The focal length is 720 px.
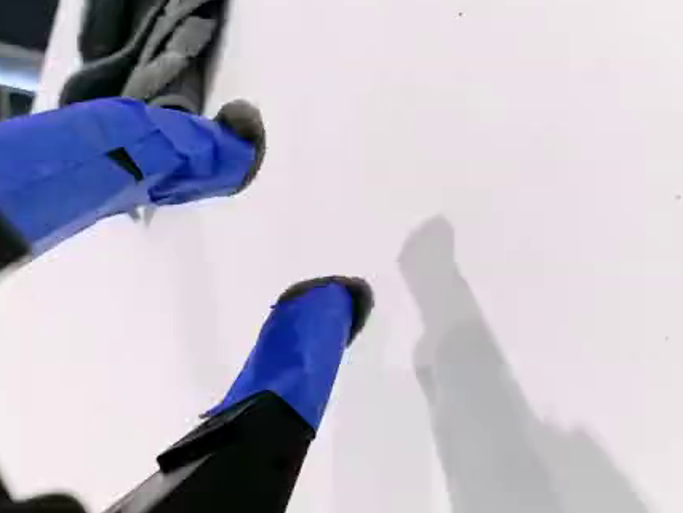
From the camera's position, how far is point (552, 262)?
0.12m

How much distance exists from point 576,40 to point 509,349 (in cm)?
5.6

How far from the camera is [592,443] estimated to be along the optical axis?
11.1 centimetres

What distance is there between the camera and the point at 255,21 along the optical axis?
10.06 inches

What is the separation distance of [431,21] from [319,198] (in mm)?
60

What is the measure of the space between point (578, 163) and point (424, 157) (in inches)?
1.78

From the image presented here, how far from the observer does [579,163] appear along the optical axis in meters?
0.12

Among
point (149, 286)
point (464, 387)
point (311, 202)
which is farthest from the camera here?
point (149, 286)

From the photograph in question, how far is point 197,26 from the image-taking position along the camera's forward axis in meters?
0.28

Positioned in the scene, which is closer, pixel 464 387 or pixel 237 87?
pixel 464 387

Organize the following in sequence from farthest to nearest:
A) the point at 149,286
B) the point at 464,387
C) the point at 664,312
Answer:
the point at 149,286 → the point at 464,387 → the point at 664,312

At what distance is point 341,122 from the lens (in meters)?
0.19

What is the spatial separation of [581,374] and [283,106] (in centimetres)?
14.3

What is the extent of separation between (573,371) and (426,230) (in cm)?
4.9

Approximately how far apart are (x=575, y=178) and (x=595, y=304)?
2.2 cm

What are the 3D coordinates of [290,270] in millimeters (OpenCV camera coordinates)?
(-15, 4, 209)

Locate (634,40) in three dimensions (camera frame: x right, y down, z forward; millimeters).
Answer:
(47, -34, 111)

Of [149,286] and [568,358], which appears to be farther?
[149,286]

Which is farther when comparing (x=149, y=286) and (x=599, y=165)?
(x=149, y=286)

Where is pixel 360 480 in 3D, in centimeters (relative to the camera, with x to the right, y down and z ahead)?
(0.4, 5.0, 16.5)

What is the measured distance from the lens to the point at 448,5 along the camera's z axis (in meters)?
0.16

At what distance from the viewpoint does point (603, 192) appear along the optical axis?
0.11 m

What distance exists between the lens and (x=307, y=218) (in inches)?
8.05
